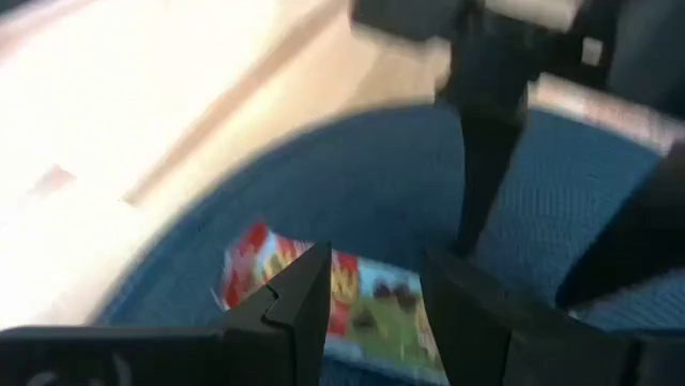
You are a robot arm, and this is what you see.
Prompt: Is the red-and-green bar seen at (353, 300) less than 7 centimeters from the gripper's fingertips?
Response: Yes

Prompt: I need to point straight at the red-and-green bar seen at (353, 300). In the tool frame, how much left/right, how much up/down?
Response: 0.7 centimeters to the left and 2.6 centimeters down

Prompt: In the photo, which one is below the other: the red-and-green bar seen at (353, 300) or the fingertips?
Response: The red-and-green bar seen at (353, 300)

